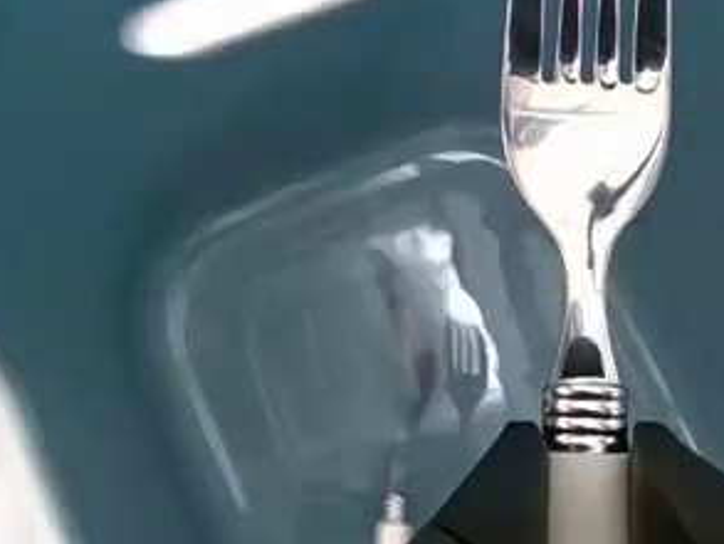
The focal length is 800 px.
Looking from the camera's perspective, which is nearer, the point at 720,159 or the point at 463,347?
the point at 720,159

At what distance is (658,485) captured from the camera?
7.9 centimetres

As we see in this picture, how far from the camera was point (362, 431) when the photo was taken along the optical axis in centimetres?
25.6

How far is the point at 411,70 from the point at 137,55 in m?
0.077

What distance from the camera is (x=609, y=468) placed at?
8.9 centimetres

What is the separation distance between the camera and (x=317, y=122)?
9.73 inches

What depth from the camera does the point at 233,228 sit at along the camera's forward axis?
0.271 m

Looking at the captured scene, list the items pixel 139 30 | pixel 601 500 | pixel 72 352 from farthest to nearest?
1. pixel 72 352
2. pixel 139 30
3. pixel 601 500

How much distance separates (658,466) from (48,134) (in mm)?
164

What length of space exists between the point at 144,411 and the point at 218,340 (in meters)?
0.031

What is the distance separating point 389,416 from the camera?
0.257m

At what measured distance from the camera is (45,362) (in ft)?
0.694

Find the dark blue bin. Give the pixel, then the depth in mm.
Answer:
[30,196], 209 mm

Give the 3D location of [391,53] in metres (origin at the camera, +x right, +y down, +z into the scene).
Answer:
(0.009, -0.060, 0.226)

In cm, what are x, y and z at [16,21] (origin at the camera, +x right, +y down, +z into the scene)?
(-6.5, -4.8, 17.2)

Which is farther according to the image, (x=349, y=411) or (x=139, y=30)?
(x=349, y=411)

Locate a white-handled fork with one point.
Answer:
(584, 58)

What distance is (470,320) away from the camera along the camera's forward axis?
262 millimetres

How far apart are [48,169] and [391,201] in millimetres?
105
